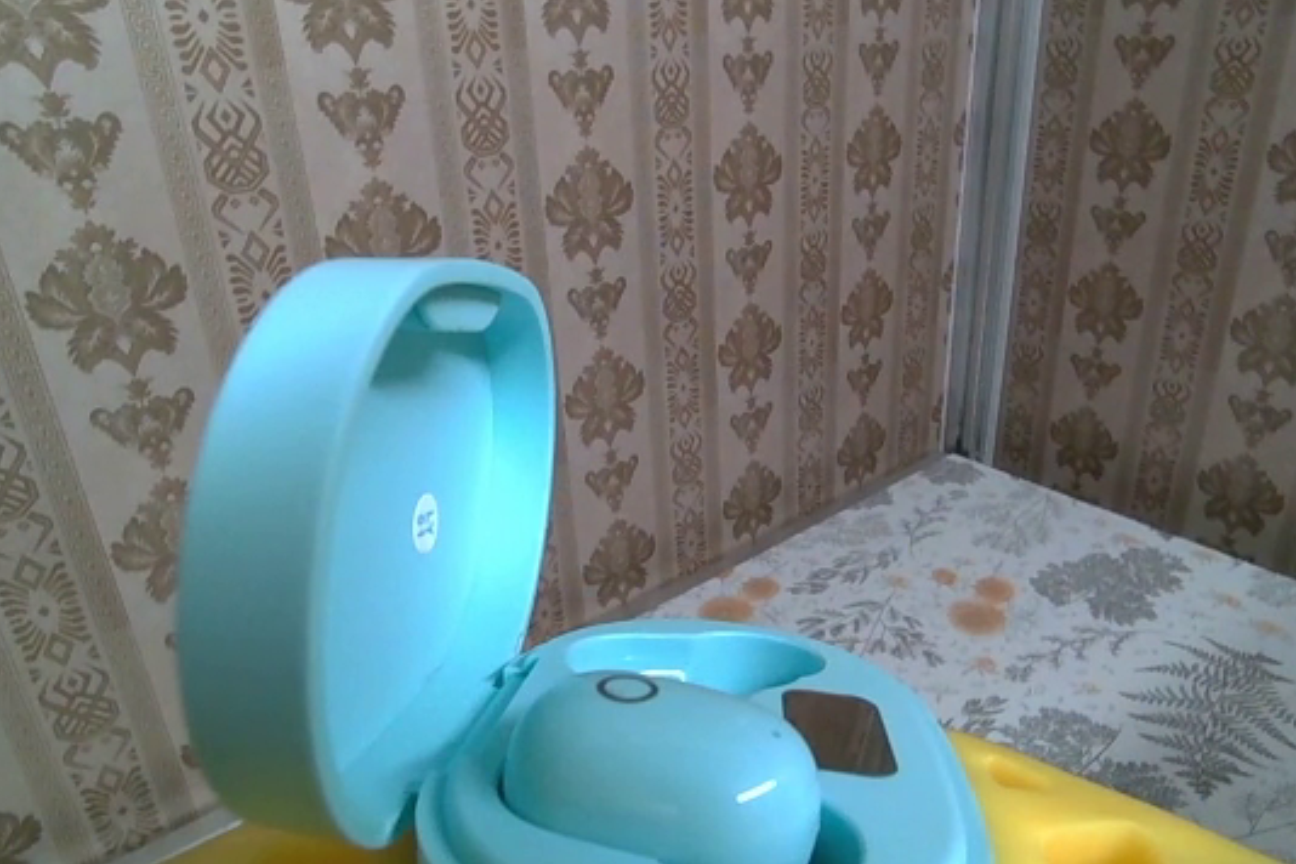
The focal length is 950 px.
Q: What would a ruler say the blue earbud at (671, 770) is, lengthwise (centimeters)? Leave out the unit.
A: 2.0
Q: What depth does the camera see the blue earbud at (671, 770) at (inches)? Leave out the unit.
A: 2.2
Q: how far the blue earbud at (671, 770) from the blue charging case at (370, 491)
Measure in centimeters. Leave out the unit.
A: 3.2
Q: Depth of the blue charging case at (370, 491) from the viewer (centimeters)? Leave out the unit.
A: 7.2
